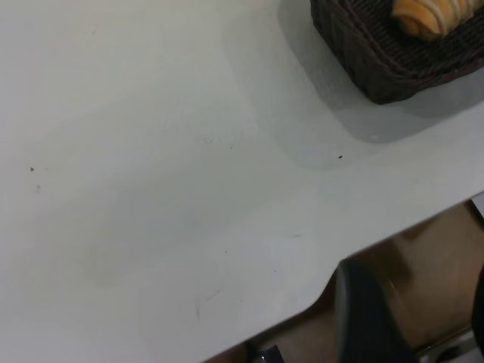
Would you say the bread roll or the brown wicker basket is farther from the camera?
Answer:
The bread roll.
